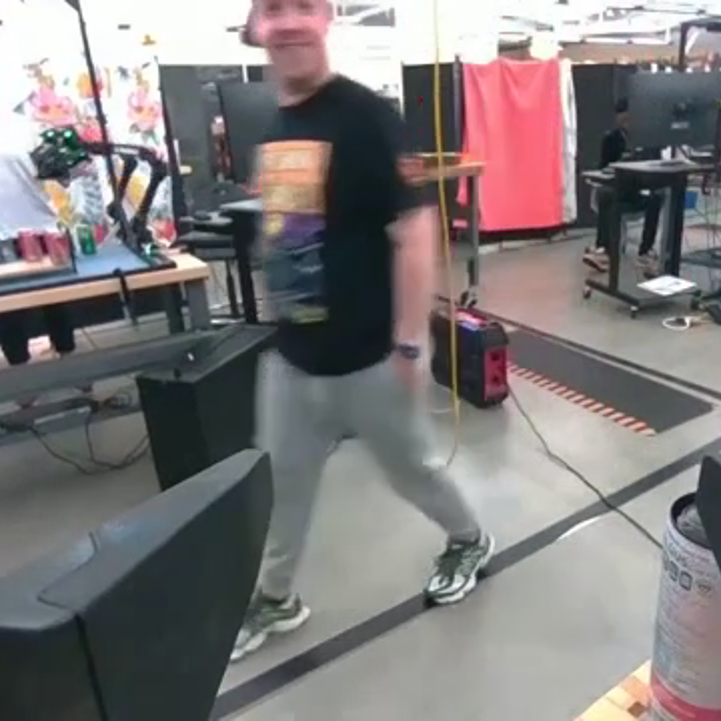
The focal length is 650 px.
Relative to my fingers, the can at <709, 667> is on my right.
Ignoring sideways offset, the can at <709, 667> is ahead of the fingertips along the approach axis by 17.6 cm.
